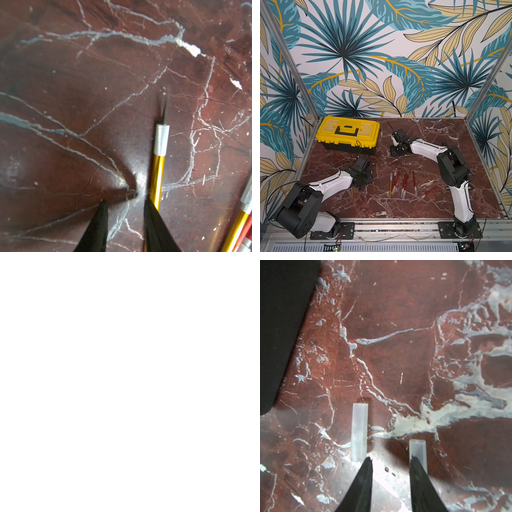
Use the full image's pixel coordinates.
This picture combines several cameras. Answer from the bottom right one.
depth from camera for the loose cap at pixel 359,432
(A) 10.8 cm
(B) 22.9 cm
(A)

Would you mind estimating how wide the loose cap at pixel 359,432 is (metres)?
0.012 m

